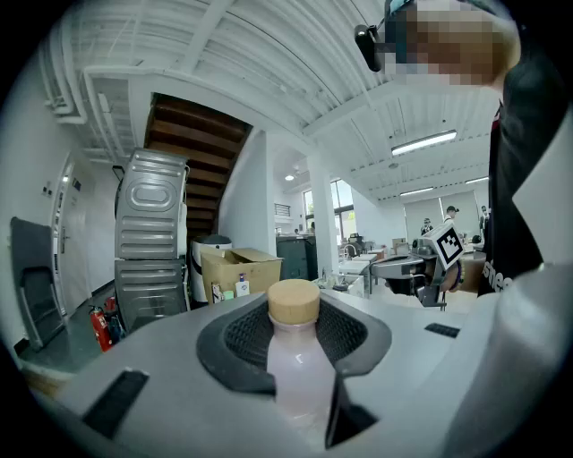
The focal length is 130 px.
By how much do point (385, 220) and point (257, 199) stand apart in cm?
641.6

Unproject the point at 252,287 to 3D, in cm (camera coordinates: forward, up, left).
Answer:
(94.4, -45.7, 26.2)

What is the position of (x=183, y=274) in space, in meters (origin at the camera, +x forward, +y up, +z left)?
(0.876, -0.373, 0.815)

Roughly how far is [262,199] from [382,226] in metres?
6.379

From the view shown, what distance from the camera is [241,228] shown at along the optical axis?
1.852m

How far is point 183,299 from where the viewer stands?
0.807 metres

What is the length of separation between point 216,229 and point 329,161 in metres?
2.665

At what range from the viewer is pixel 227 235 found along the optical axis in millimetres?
2255

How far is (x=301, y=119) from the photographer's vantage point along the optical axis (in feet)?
5.386

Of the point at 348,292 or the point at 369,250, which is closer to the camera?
the point at 348,292

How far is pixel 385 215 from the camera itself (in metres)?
5.601

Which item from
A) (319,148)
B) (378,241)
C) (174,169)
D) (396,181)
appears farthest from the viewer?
(378,241)

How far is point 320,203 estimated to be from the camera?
1.942m

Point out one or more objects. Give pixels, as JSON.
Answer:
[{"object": "bottle", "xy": [293, 359]}]

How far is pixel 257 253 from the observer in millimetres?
1285

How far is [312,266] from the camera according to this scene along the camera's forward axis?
79.14 inches

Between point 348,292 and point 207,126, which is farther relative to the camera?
point 207,126

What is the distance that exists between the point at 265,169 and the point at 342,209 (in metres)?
6.465
